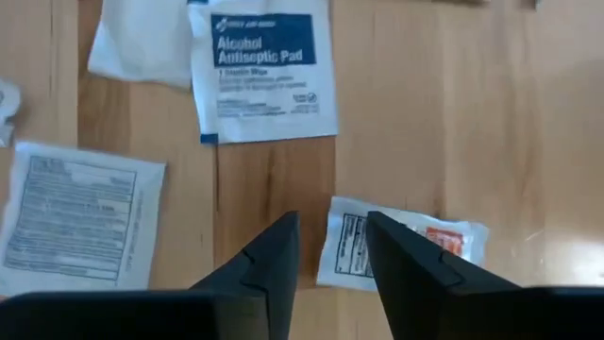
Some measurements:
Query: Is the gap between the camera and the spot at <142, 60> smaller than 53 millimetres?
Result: no
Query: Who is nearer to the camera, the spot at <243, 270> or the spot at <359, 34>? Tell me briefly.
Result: The spot at <243, 270>, I think.
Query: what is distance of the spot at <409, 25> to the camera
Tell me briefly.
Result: Roughly 119 millimetres from the viewpoint.
